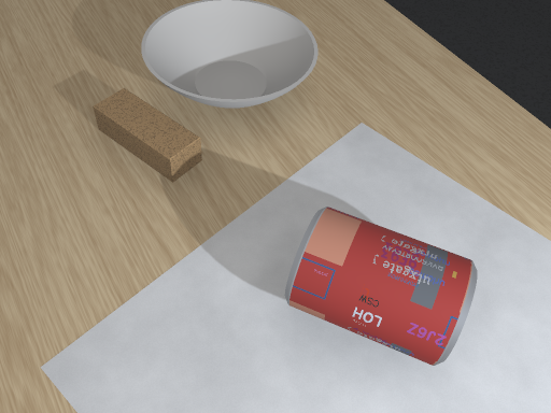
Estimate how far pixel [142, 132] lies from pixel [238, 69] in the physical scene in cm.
15
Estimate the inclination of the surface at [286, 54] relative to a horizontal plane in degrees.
43
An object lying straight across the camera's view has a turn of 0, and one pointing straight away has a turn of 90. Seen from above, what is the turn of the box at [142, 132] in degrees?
39
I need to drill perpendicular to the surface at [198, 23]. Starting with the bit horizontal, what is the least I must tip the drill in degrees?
44
